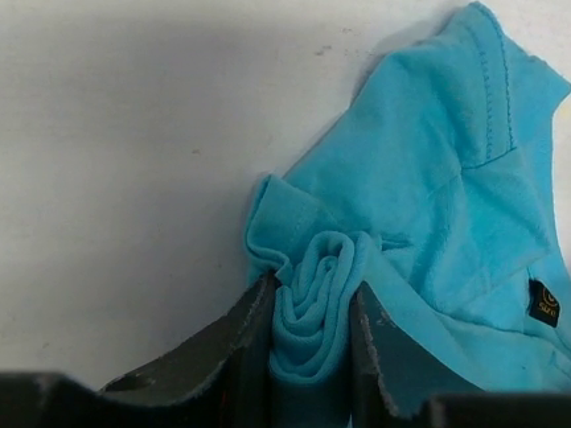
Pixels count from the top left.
I need to know: is the spot at pixel column 194, row 3 over 6.3 cm from the camera? True or false?
True.
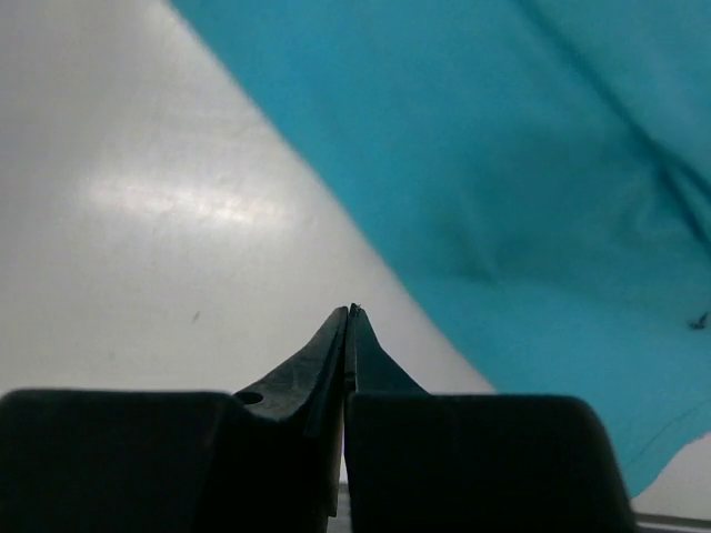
I need to know: is the spot at pixel column 528, row 325 over 10 cm from the camera? True or false?
True.
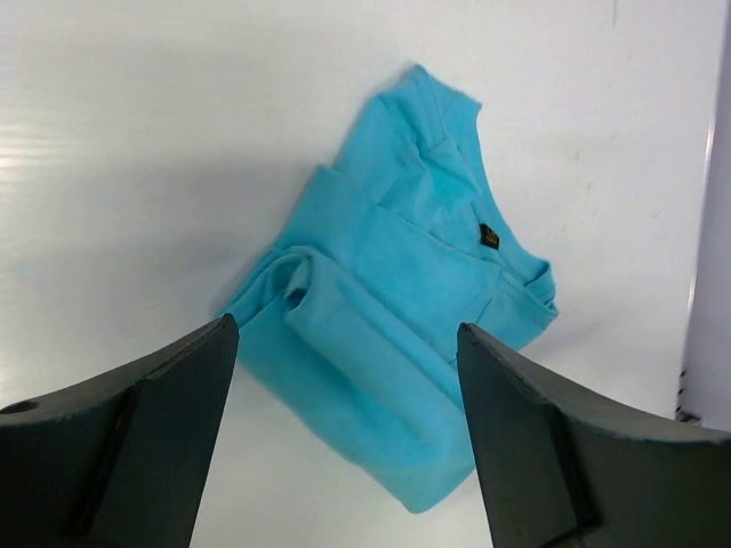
I need to know: is the spot at pixel column 247, row 304 over 12 cm from the camera? True or false?
True.
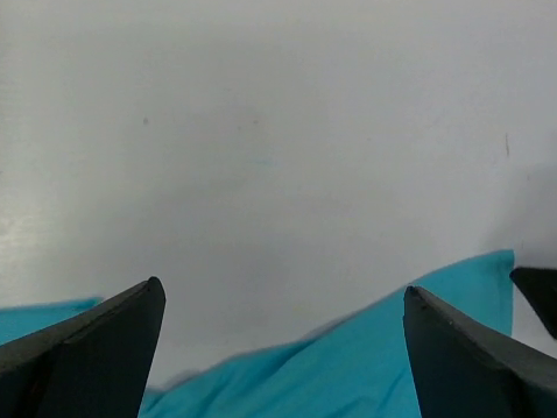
I need to know: is the spot at pixel column 153, row 150 over 10 cm from the camera? True or false?
True.
